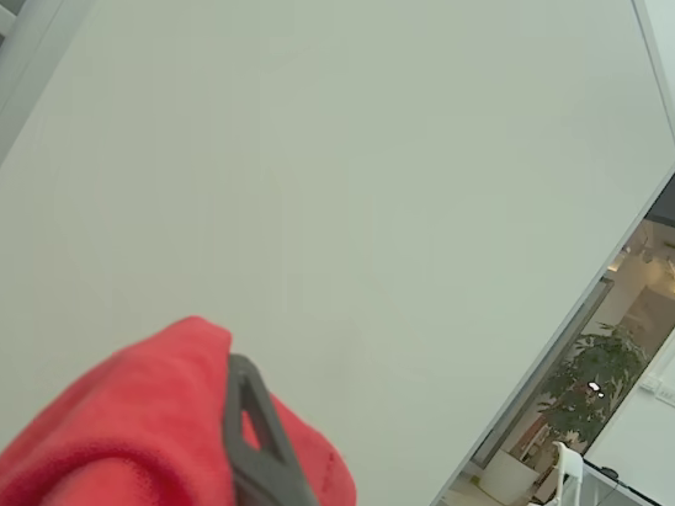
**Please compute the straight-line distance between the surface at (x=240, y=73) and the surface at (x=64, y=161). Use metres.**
That's roughly 0.179 metres.

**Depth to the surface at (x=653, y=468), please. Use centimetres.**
Depth: 355.0 centimetres.

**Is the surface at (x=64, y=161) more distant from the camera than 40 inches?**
nope

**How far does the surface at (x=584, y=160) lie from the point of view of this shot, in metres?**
1.047 metres.

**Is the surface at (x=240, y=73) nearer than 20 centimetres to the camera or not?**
nope

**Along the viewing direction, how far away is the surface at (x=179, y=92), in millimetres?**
513 millimetres, roughly.

